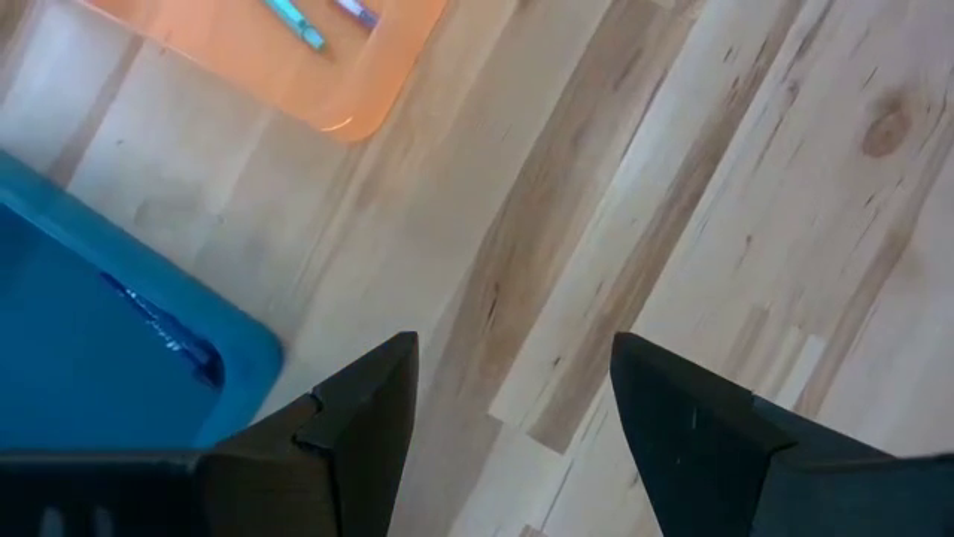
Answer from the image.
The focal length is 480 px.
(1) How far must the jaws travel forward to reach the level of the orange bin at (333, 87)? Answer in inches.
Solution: 7 inches
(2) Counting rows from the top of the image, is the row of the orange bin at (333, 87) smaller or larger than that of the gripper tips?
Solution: smaller
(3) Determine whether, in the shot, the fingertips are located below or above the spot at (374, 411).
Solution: above
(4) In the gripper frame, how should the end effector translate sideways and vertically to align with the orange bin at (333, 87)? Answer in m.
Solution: 0.09 meters left; 0.06 meters up
